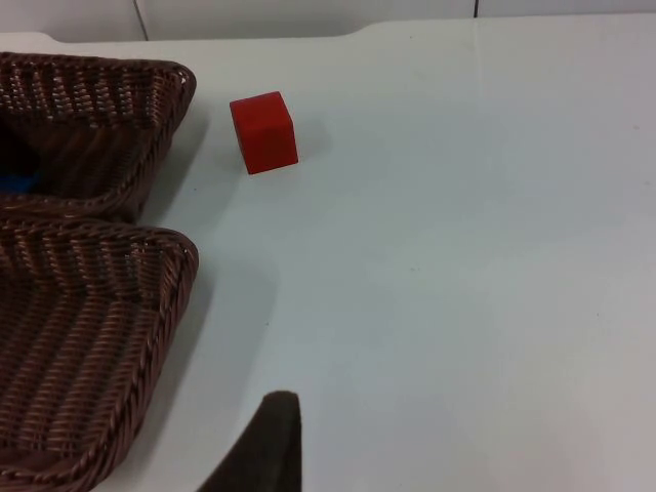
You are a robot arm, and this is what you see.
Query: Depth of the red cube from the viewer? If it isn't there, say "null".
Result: 55.2 cm.
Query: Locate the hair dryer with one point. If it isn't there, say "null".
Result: null
